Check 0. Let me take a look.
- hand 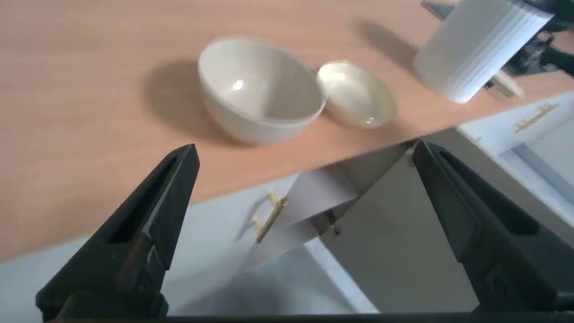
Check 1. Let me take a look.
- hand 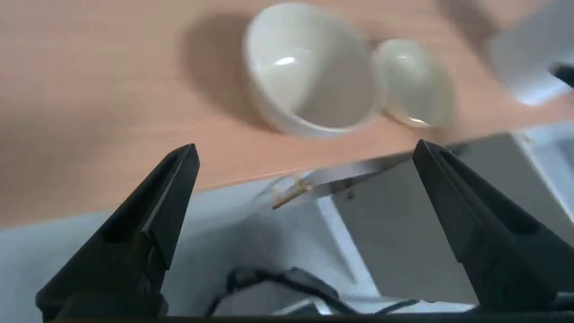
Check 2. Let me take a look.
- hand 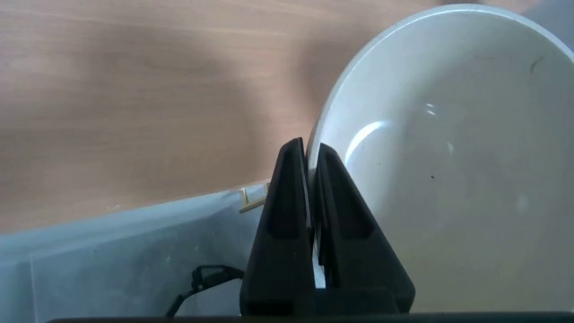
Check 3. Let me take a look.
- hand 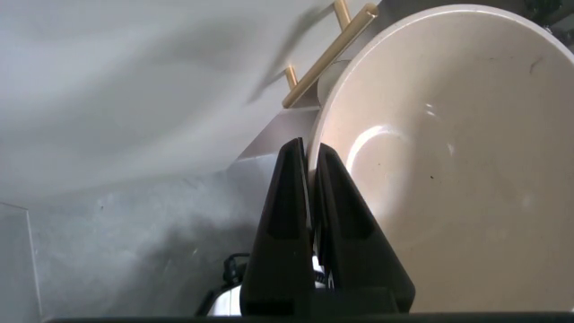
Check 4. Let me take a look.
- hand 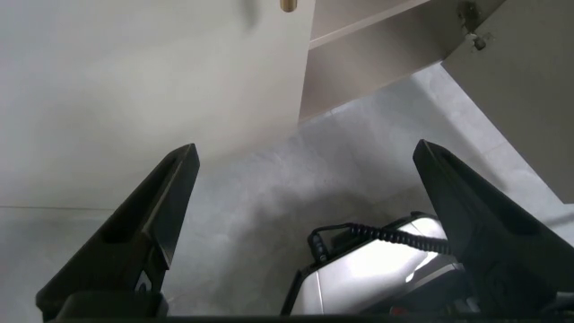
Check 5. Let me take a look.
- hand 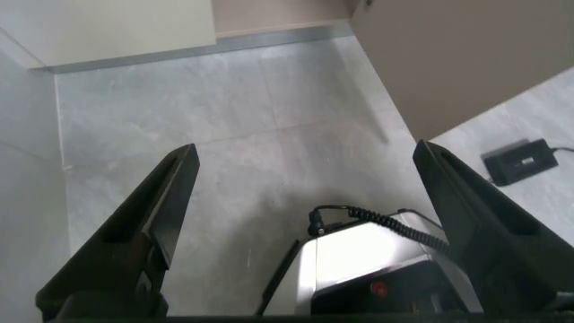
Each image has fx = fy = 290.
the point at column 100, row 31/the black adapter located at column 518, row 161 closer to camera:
The point at column 100, row 31.
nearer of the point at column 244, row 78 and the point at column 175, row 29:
The point at column 175, row 29.
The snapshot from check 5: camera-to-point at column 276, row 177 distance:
77.7 cm.
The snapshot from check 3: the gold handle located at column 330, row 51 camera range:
21.5 cm.
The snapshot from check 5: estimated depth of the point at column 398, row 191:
82.5 cm.
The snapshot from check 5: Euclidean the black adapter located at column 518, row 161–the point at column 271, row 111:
74.8 cm.
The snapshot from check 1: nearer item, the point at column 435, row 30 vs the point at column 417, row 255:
The point at column 435, row 30.
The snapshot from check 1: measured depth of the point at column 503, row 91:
51.4 cm.
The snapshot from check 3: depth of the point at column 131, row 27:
15.0 cm.
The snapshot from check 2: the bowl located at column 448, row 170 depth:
15.8 cm.
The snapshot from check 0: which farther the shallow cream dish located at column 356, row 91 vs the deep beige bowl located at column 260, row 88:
The shallow cream dish.
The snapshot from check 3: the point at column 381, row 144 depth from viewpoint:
16.7 cm.
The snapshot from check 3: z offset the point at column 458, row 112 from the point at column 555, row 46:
4.1 cm.
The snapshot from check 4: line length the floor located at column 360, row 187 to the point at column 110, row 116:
57.0 cm.
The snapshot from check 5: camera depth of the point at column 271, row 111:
82.2 cm.
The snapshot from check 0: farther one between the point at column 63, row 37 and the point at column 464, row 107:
The point at column 464, row 107.
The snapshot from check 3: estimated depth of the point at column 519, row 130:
14.2 cm.
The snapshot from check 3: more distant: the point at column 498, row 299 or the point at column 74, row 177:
The point at column 74, row 177.
